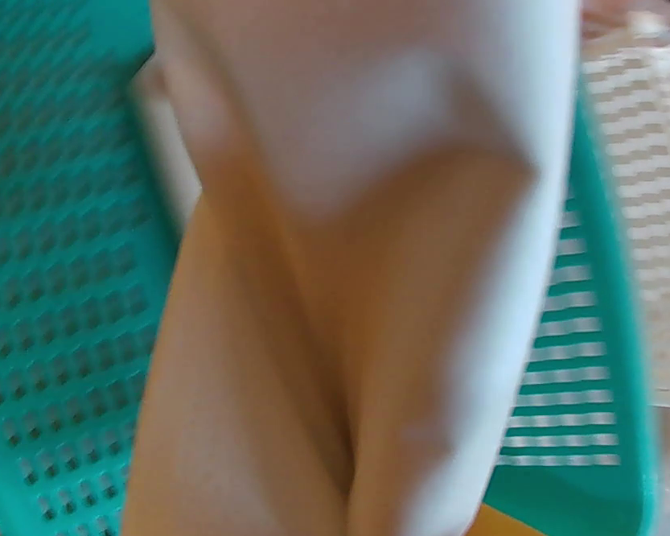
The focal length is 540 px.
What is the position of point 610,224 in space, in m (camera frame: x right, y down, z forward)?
(0.101, -0.015, 0.179)

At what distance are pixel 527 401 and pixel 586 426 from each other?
3.0cm

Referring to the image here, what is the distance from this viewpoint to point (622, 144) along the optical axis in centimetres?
31.9

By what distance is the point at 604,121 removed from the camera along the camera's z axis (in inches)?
12.82

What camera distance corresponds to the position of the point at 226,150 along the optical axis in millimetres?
61

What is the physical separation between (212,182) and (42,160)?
14.4 cm

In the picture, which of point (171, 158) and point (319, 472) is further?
point (171, 158)

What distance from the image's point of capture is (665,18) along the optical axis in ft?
1.797

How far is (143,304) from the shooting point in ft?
0.622

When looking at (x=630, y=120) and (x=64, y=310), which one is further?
(x=630, y=120)

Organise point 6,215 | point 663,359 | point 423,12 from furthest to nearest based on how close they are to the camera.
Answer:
point 663,359, point 6,215, point 423,12

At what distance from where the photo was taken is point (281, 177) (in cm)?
5.8

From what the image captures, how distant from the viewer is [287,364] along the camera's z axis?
0.204 ft

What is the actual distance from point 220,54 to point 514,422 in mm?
218

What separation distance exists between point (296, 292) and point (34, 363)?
0.485ft

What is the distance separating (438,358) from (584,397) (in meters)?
0.181

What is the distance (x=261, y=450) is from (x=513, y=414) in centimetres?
19.5

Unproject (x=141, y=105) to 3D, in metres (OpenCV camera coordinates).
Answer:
(-0.072, -0.058, 0.183)

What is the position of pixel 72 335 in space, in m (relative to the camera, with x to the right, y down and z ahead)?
(-0.093, 0.025, 0.174)

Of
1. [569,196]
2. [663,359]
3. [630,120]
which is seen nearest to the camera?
[569,196]

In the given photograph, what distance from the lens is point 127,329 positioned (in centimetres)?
18.5

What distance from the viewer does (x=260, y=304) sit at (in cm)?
6.3

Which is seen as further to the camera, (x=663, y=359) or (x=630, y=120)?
(x=663, y=359)
